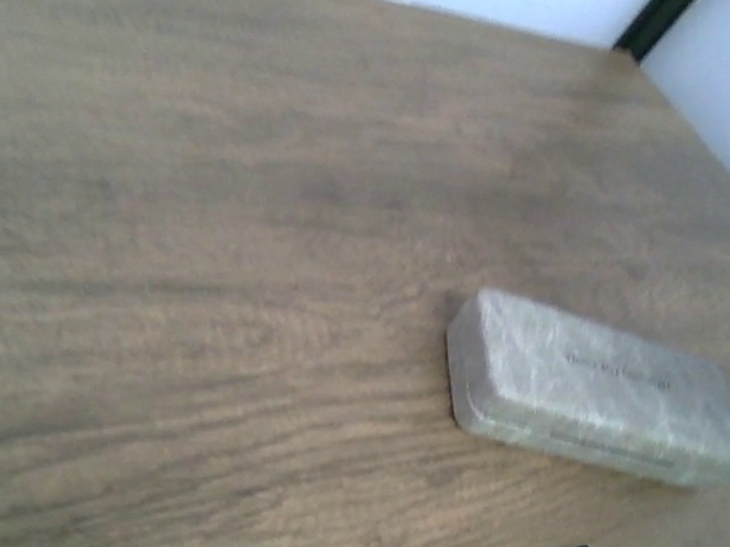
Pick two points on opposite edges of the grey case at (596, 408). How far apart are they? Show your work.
Physical size ~ 7.2 cm
Opposite edges: (582, 461), (618, 331)
Apparent size = sqrt((618 - 582)**2 + (461 - 331)**2) = 135 px
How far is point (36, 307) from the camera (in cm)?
25.0
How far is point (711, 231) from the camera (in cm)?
52.2
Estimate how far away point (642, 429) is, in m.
0.294
